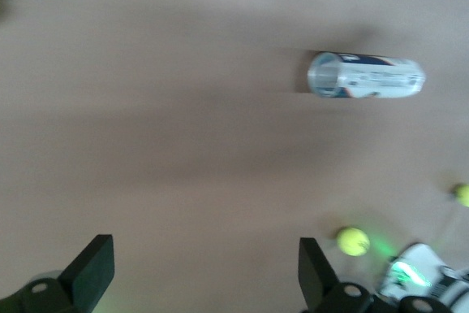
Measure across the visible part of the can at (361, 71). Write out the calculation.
Actual size ≈ 7.2 cm
Edges: (360, 98), (363, 55)
Apparent size = √((363 − 360)² + (98 − 55)²) = 43 px
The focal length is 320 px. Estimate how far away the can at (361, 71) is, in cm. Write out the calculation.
Distance from the camera = focal length × actual size ÷ apparent size = 320 × 7.2 ÷ 43 = 53.6 cm
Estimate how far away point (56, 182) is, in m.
0.457
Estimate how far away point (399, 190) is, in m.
0.843
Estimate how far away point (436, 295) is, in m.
0.901
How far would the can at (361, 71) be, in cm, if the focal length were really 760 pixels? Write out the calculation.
Distance from the camera = focal length × actual size ÷ apparent size = 760 × 7.2 ÷ 43 = 127.3 cm
